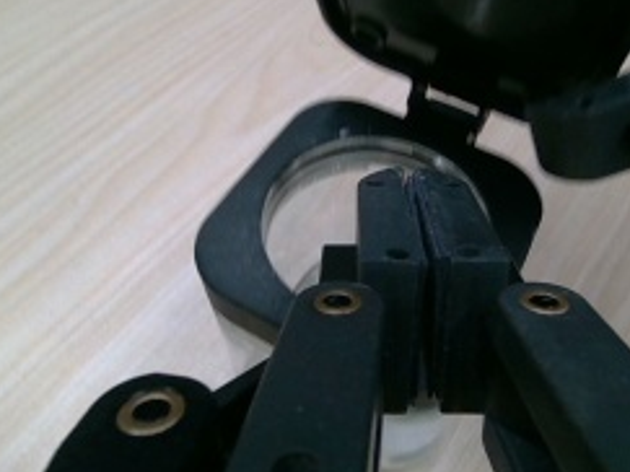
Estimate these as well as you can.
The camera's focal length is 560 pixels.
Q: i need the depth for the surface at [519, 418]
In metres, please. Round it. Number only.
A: 0.07
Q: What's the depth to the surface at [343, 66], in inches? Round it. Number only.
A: 12
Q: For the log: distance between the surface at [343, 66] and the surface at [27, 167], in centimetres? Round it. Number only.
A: 16
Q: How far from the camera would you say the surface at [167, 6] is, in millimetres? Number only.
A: 332
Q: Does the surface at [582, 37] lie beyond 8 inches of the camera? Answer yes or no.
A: No
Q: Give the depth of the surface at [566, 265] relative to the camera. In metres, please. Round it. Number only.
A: 0.23
